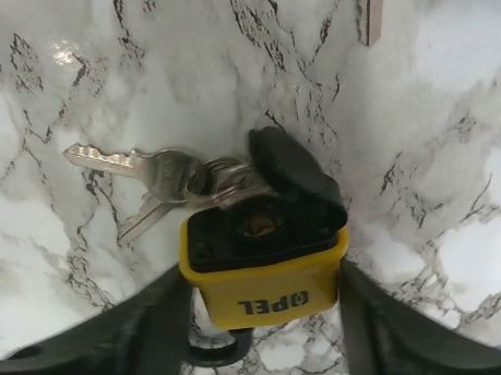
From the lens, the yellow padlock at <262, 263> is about 4.7 in away.
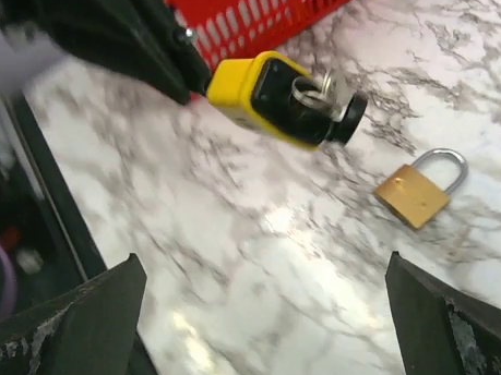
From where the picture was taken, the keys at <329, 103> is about 6.6 in away.
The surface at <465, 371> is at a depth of 3.3 in.
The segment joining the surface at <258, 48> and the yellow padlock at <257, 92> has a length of 18.8 in.
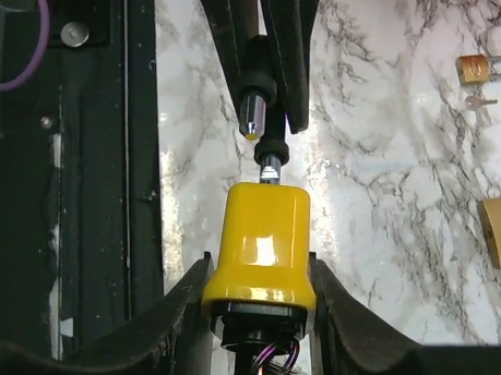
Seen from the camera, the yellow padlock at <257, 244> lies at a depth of 4.2 in.
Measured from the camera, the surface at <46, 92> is 18.2 in away.
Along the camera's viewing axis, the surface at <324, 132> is 17.1 in out.
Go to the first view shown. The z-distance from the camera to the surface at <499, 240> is 6.5 in.
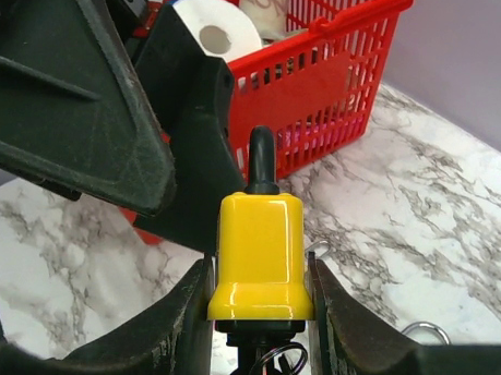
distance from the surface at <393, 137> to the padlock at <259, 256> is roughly 24.6 in
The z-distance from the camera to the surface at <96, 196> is 4.2 in.
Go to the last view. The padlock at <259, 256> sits 4.3 in from the camera.
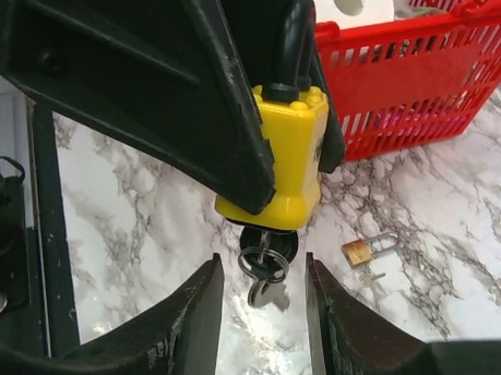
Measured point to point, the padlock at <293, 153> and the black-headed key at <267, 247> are 1.6 in apart.
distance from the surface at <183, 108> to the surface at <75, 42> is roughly 1.5 in
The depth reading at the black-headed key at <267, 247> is 5.6 in.
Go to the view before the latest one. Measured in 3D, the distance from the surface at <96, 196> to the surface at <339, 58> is 18.4 in.
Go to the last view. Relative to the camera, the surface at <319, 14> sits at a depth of 16.6 in.
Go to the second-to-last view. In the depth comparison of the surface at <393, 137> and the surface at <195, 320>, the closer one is the surface at <195, 320>.
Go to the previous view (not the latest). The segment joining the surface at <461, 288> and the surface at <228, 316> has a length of 18.7 in.
